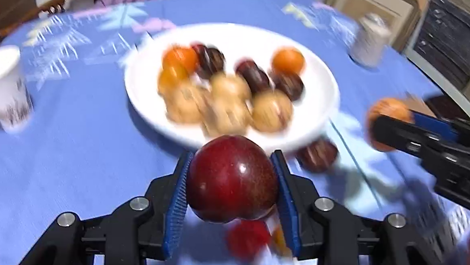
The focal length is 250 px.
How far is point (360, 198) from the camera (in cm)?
20.4
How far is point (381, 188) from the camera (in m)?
0.212
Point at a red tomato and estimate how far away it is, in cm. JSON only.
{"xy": [249, 236], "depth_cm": 15.1}
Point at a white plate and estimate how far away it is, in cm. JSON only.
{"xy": [321, 80], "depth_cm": 31.1}
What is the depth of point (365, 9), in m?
1.217
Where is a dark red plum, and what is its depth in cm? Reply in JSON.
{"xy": [231, 188], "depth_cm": 9.1}
